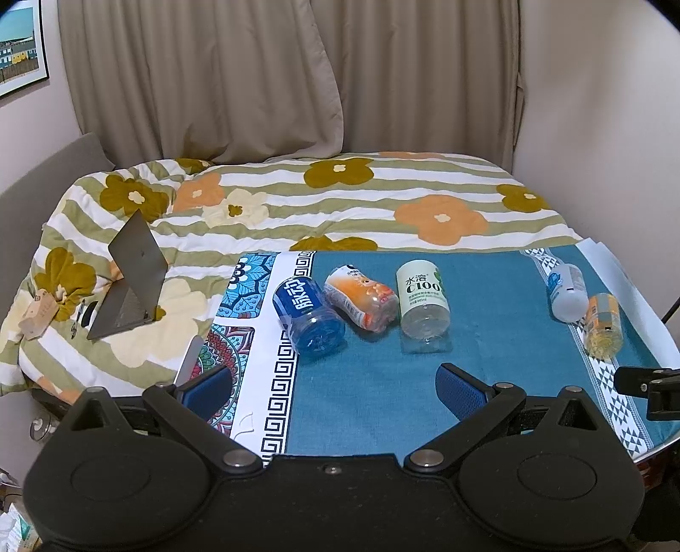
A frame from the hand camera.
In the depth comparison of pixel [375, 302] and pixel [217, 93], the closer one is pixel [375, 302].
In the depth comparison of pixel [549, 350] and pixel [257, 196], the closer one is pixel [549, 350].
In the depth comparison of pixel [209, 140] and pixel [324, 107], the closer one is pixel [324, 107].
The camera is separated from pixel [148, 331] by 0.656 m.
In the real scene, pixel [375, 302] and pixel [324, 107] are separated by 1.135 m, point to point.
